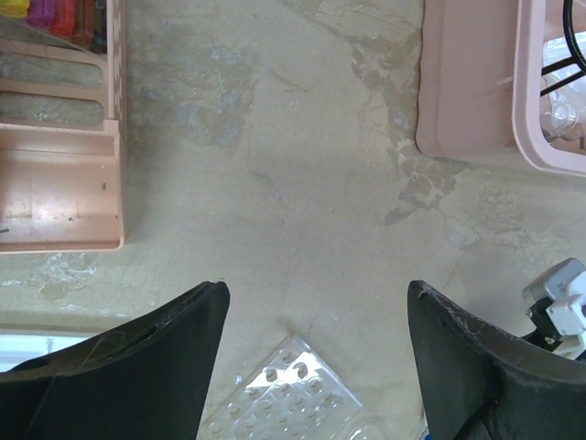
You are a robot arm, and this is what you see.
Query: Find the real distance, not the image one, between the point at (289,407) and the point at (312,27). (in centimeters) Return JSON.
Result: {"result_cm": 31.7}
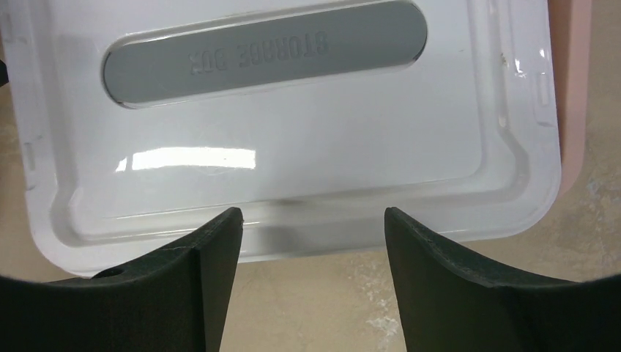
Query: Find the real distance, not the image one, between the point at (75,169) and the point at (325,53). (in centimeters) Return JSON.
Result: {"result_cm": 15.3}
